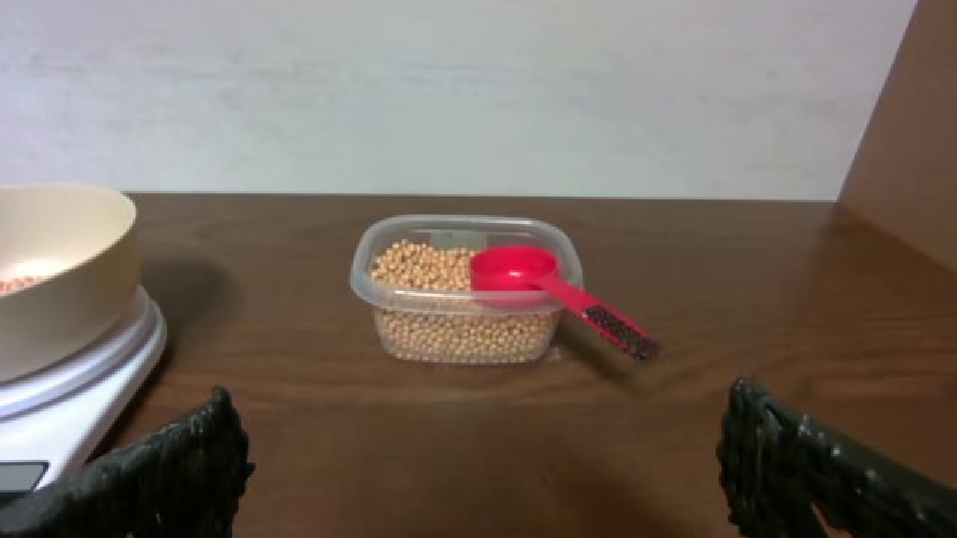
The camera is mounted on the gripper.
Prompt: How far is the scale @ 65,402 displaced sideways from the gripper fingers? Tell me briefly.
Response: Just about 9.3 inches to the left.

Prompt: How far left or right of the fingertips is the bowl @ 68,233? Tell me briefly.
Response: About 11.7 inches to the left, I think.

Prompt: Would the scale @ 65,402 remain out ahead of the end effector after it moves 10 inches forward?
Response: No.

Prompt: Relative to my fingertips, how far to the side is the red scoop @ 506,263? Tell me briefly.
Response: My estimate is 0.9 inches to the right.

Prompt: What distance along the pointing axis separates the jaws from the red scoop @ 506,263? Tell me briefly.
Response: Around 10.4 inches forward.

Prompt: I need the approach-axis distance from the fingertips to the bowl @ 68,233. Tell me briefly.
Response: About 10.0 inches along the axis.

